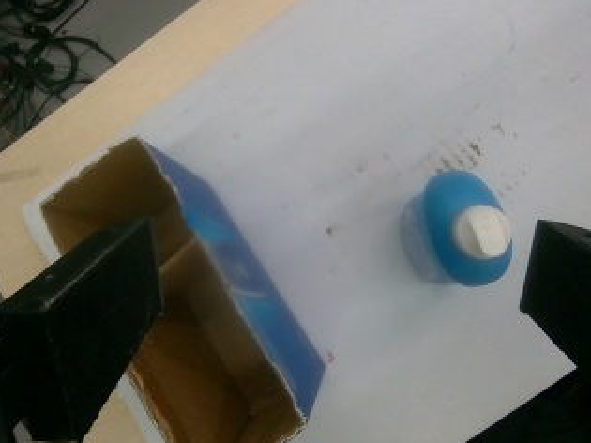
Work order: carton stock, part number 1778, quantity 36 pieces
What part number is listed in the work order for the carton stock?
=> 1778
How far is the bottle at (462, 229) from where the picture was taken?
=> Close to 24.9 cm.
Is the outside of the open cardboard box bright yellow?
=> No, it's blue.
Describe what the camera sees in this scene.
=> A light wood-coloured table is partly covered by a white, slightly marked sheet, with black gripper fingers showing at the left and right edges. An open cardboard container with a divider inside stands on one side, and a plastic container with a coloured top stands on the other. Tangled cables are visible in the top left corner.
